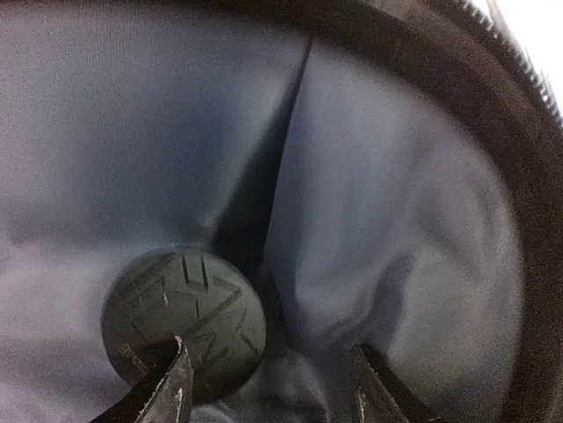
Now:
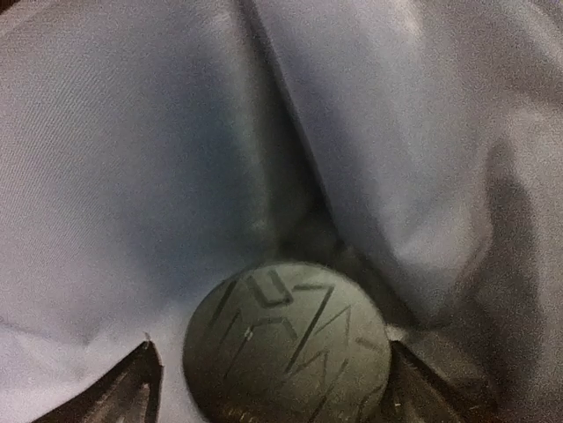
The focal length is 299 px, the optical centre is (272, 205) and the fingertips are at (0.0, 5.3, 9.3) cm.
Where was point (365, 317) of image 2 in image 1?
[254, 323]
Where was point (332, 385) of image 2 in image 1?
[210, 362]
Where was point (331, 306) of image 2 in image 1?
[234, 304]
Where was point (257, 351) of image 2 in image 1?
[165, 313]
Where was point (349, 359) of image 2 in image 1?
[230, 348]
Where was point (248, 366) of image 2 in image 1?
[153, 322]
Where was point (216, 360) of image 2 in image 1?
[130, 307]
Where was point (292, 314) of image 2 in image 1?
[202, 296]
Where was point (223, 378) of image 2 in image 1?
[130, 323]
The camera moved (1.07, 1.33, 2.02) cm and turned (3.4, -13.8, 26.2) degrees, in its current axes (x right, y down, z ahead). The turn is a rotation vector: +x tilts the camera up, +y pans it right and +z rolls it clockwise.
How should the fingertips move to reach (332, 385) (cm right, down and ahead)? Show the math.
Same point in image 1: (210, 362)
Lens distortion: too large to triangulate
Depth by eye ≈ 7.7 cm
Right of the camera ≈ 1.8 cm
Down from the camera ≈ 5.4 cm
Offset = (right, down, depth) − fingertips = (1.8, 5.4, 7.7) − (0.0, 5.3, 9.3) = (1.8, 0.1, -1.6) cm
Would closing now pinch that exact spot? yes
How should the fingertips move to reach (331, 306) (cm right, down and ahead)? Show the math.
Same point in image 1: (234, 304)
Lens distortion: too large to triangulate
Depth by eye ≈ 8.2 cm
Right of the camera ≈ 1.7 cm
Down from the camera ≈ 2.9 cm
Offset = (right, down, depth) − fingertips = (1.7, 2.9, 8.2) − (0.0, 5.3, 9.3) = (1.7, -2.4, -1.1) cm
Would closing now pinch that exact spot? no
